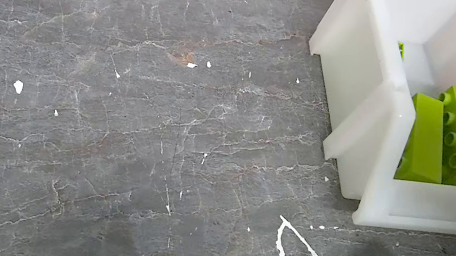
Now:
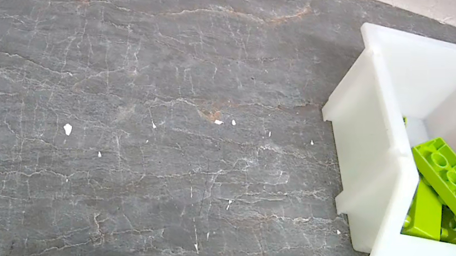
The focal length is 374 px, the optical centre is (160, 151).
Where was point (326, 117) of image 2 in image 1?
[314, 50]
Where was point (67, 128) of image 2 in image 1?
[18, 86]
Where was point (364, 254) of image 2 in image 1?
[354, 201]
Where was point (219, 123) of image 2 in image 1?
[192, 67]
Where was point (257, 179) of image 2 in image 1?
[236, 127]
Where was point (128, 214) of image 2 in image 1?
[91, 178]
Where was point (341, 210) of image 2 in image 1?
[329, 155]
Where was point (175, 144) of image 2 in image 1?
[142, 95]
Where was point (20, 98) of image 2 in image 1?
out of view
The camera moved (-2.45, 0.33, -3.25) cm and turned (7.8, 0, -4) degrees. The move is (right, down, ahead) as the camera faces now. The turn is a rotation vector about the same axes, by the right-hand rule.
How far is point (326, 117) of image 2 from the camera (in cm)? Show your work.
Same point in image 1: (314, 50)
Lens distortion: small, but non-square pixels can throw off triangulation
Depth by eye ≈ 34.8 cm
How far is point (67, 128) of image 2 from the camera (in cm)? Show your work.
Same point in image 1: (18, 86)
Lens distortion: small
Without the rotation = (18, 86) rotated by (-7.8, 0, 4) degrees = (23, 128)
Shift in x = 23 - 67 = -44 px
Pixels from centre = 23 - 160 = -137 px
Depth = (focal length × move right - pixels from centre × move ahead) / shift = (374 × (-2.45) - (-137) × (-3.25)) / (-44) = (-916.3 - 445.25) / (-44) = -1361.55 / (-44) = 30.9 cm
